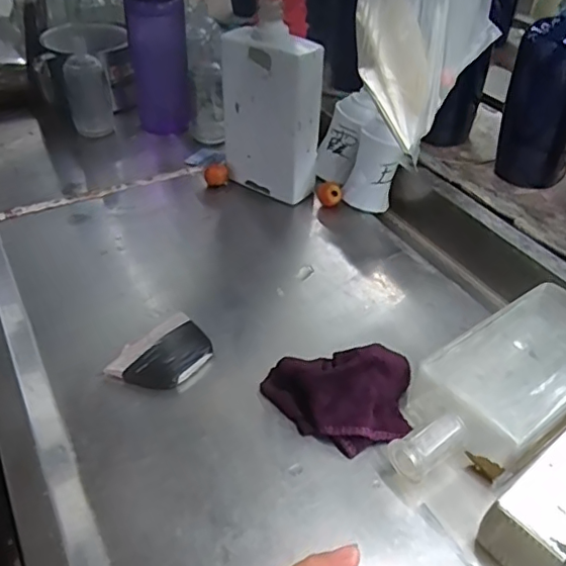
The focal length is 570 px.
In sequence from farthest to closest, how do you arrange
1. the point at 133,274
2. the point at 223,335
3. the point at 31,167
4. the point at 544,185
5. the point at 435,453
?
the point at 31,167 → the point at 544,185 → the point at 133,274 → the point at 223,335 → the point at 435,453

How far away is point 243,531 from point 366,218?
364 millimetres

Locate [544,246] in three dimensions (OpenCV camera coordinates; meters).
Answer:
(0.252, -0.036, 0.548)

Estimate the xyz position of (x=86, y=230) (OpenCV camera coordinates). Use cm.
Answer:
(-21.2, -5.6, 61.0)

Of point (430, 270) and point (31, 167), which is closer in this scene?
point (430, 270)

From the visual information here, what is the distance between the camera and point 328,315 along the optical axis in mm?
518

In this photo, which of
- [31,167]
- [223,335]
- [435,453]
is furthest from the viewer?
[31,167]

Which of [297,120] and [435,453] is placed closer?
[435,453]

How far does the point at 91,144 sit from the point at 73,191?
133 mm

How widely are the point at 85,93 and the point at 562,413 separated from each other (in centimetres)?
65.7

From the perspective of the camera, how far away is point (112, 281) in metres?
0.56

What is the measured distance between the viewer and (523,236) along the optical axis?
1.828 feet

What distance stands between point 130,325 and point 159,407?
0.10 meters

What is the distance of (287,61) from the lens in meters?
0.56

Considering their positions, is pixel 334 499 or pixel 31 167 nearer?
pixel 334 499

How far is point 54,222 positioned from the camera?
0.63m

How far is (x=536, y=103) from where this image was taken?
1.964 feet

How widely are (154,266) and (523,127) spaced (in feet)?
1.38

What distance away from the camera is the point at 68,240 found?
1.984ft

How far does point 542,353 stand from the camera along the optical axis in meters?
0.43

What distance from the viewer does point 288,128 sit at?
0.60 m

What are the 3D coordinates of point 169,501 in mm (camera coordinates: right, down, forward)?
(-75, 144, 373)

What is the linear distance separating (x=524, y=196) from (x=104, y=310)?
18.02 inches
